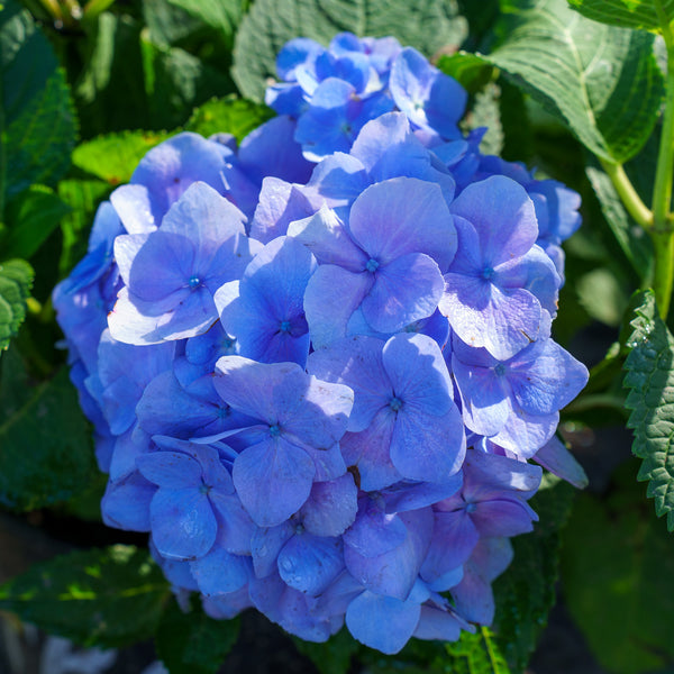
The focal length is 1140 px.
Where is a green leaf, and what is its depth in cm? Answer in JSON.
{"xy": [530, 576], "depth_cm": 34.3}
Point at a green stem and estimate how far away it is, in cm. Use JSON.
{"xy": [628, 193], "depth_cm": 35.4}
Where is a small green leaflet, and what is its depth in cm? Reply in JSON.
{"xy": [116, 154], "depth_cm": 36.3}
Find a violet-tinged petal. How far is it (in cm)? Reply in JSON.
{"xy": [403, 221], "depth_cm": 27.9}
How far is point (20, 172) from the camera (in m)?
0.38
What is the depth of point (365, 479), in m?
0.28
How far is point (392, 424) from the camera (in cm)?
27.6
